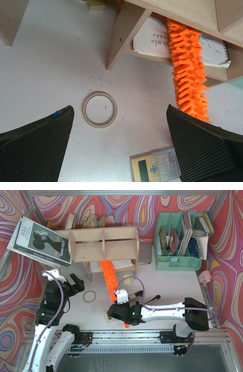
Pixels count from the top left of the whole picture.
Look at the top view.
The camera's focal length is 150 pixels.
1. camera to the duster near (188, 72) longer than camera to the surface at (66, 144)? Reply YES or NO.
YES
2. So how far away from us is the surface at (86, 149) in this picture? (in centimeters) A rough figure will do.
36
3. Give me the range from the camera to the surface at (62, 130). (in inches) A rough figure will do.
5
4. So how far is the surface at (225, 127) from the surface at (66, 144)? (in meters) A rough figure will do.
0.59
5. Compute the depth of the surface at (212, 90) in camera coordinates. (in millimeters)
560
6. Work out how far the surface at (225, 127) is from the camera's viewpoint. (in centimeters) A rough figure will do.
53
